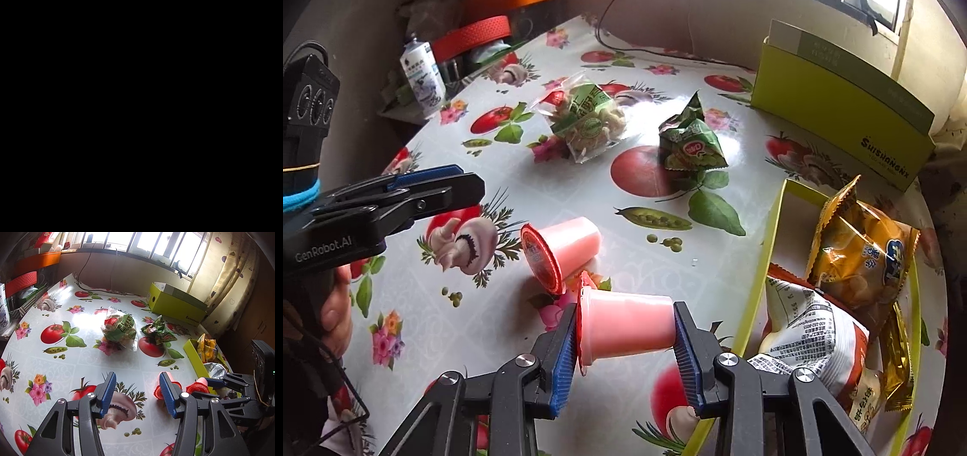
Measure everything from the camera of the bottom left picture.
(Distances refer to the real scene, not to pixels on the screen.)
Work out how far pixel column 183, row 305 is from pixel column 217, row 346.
Approximately 26.3 cm
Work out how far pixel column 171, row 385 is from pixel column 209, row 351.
Approximately 24.0 cm
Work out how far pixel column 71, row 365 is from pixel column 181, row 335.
Approximately 34.4 cm
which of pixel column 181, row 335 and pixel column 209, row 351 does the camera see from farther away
Pixel column 181, row 335
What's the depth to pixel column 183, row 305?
Approximately 38.8 cm
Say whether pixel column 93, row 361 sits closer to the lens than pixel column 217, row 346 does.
Yes
